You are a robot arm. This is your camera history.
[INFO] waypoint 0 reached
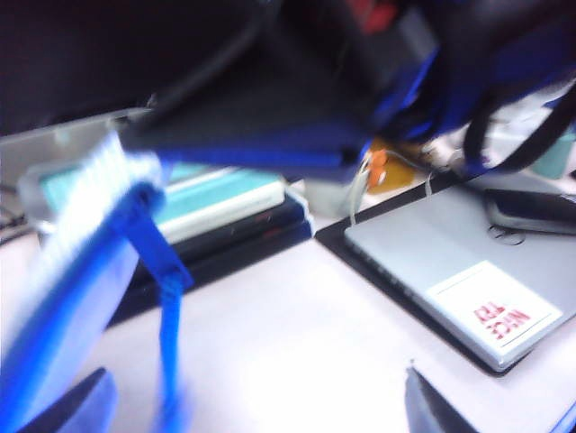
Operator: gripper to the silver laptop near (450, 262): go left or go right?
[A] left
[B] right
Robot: B
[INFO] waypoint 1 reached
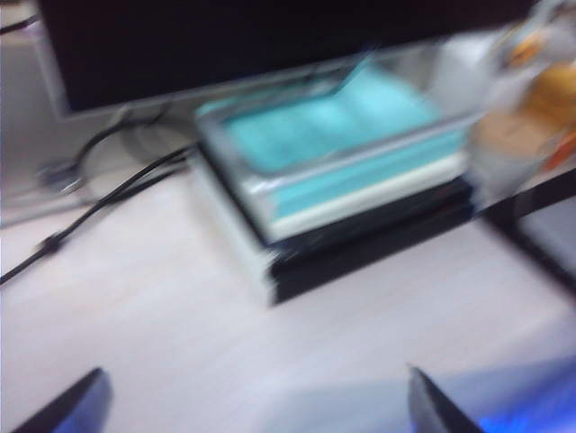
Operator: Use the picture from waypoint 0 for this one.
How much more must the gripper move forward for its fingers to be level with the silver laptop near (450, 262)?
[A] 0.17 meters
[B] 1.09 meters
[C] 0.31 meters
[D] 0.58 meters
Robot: C
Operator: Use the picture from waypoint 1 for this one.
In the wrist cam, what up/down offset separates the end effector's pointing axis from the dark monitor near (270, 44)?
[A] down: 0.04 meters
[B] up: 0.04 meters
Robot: B
